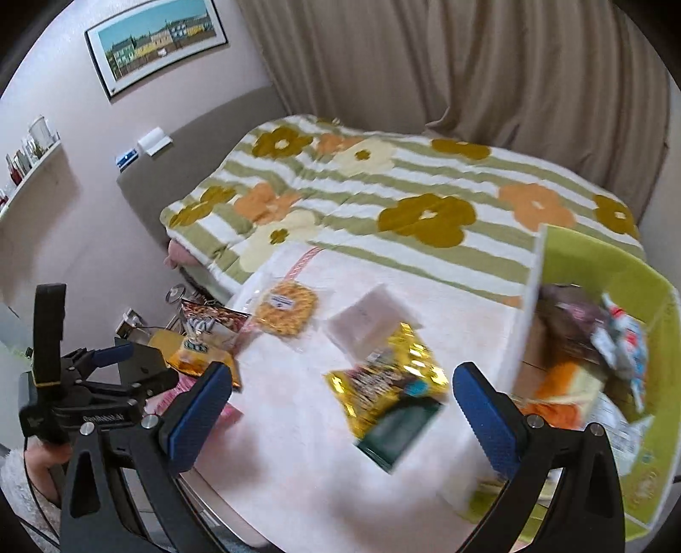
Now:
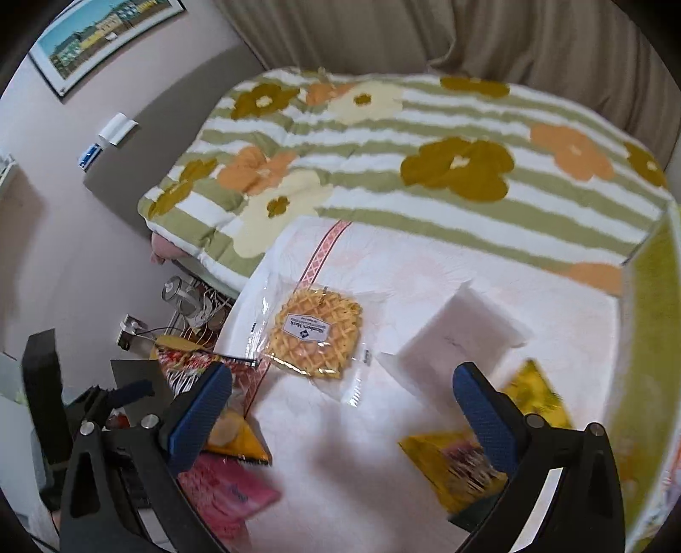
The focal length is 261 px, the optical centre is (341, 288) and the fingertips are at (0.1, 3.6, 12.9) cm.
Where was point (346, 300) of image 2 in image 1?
[308, 290]
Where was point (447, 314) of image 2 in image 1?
[365, 301]
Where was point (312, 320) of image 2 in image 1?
[285, 298]
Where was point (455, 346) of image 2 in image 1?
[367, 320]
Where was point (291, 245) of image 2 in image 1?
[281, 257]
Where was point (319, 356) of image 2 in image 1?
[285, 318]
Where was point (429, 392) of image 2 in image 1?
[347, 346]
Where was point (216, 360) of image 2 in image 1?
[222, 313]
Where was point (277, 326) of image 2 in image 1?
[264, 300]
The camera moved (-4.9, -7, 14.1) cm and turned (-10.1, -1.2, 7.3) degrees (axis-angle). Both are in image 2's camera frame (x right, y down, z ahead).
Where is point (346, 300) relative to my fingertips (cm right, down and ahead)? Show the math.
Same point in image 1: (308, 290)
Lens distortion: small
Without the rotation = (308, 290) rotated by (10.1, 1.2, -7.3) degrees = (311, 248)
Disparity in y = 248 - 300 = -52 px
Pixels from centre = 248 - 288 = -40 px
Depth = (focal length × move down - pixels from centre × move ahead) / disparity = (261 × (-7) - (-40) × 14.1) / (-52) = (-1827 - (-564)) / (-52) = -1263 / (-52) = 24.3 cm
Right of the camera = (x - centre x) × depth / focal length = (346 - 341) × 24.3 / 261 = 0.5 cm
Down from the camera = (y - centre y) × depth / focal length = (300 - 288) × 24.3 / 261 = 1.1 cm
Offset = (right, down, depth) - fingertips = (0.5, 1.1, 24.3) - (0.1, 3.6, 12.9) = (0.4, -2.5, 11.4) cm
Between the fingers? no
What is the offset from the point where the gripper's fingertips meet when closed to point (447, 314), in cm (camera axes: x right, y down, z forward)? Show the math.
Same point in image 1: (365, 301)
Lens distortion: too large to triangulate
Depth ≈ 19.2 cm
Right of the camera ≈ 8.4 cm
Down from the camera ≈ 2.0 cm
Offset = (right, down, depth) - fingertips = (8.4, 2.0, 19.2) - (0.1, 3.6, 12.9) = (8.3, -1.6, 6.3) cm
Between the fingers? no
